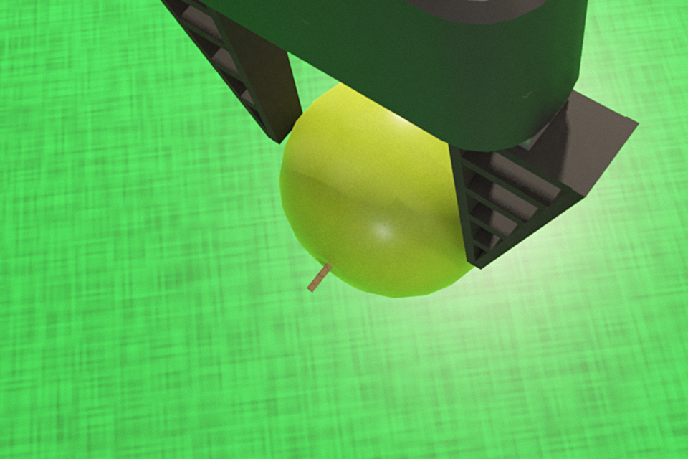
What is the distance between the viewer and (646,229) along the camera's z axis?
0.530 metres

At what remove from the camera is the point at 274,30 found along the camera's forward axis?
9.18 inches

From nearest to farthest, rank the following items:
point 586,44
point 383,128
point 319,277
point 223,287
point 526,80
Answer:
point 526,80 < point 383,128 < point 319,277 < point 223,287 < point 586,44

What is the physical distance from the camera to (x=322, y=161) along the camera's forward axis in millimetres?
313

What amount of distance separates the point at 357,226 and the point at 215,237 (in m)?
0.233

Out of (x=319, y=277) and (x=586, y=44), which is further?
(x=586, y=44)

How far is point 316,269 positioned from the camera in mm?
523

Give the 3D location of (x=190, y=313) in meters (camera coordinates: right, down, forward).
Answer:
(-0.076, 0.042, 0.513)

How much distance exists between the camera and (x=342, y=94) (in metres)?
0.323

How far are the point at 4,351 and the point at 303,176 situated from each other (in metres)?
0.254

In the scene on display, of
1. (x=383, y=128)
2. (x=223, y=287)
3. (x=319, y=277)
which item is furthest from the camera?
(x=223, y=287)

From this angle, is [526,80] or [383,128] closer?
[526,80]

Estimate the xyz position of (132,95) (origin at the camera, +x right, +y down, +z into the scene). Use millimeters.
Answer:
(-118, -75, 576)

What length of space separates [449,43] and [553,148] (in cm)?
5.1

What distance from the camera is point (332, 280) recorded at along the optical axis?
520 mm

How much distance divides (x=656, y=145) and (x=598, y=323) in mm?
110

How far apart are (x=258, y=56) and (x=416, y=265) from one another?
7.9 cm

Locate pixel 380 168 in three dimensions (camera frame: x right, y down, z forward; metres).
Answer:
(0.011, -0.018, 0.305)

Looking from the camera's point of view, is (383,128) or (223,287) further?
(223,287)

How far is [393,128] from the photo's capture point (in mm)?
308

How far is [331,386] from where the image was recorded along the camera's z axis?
1.620 feet

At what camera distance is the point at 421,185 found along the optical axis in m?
0.306

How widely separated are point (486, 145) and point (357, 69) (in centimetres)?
3.2
